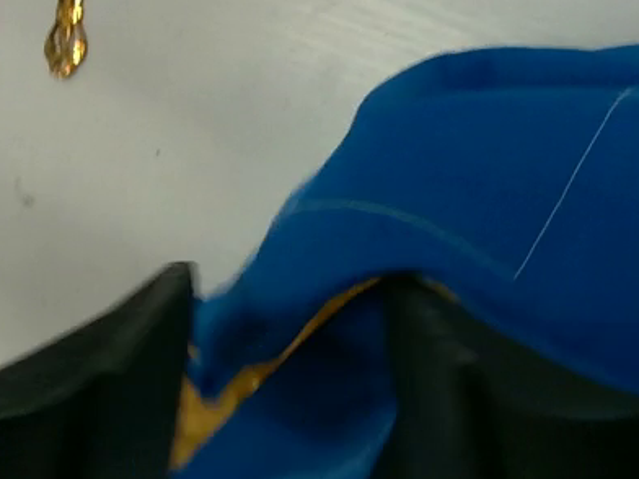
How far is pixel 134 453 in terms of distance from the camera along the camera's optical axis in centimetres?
9.5

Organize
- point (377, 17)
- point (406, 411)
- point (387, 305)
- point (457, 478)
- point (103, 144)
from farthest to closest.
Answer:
point (103, 144), point (377, 17), point (387, 305), point (406, 411), point (457, 478)

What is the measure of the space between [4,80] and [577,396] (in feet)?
1.14

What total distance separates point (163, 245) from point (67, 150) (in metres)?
0.07

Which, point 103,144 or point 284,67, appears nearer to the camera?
point 284,67

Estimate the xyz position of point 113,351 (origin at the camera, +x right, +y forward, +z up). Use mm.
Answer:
(-29, 92, -16)

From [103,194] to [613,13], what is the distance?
0.25m

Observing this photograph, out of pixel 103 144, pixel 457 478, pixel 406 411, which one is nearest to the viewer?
pixel 457 478

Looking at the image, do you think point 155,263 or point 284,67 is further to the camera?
point 155,263

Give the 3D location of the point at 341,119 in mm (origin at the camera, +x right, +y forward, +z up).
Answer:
(10, 294, 55)

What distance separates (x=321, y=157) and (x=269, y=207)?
0.115ft

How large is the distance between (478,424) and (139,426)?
0.167ft

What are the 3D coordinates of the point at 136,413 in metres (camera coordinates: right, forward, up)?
(-0.027, 0.095, -0.025)

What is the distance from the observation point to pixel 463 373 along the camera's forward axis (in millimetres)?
85

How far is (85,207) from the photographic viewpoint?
334 millimetres

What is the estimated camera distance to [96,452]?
0.08 metres

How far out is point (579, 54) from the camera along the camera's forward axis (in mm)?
255

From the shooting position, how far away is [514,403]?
0.07 meters

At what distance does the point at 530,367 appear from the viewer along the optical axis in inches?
3.44

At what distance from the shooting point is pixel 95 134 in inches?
12.89

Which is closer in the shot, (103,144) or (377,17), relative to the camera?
(377,17)

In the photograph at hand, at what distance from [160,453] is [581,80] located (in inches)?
8.18

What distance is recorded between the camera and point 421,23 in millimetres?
279
